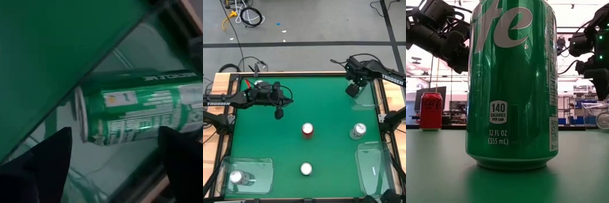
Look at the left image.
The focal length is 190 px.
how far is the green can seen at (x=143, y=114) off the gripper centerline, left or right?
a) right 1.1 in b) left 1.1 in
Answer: a)
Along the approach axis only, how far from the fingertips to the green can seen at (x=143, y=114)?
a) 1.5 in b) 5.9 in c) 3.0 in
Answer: a)
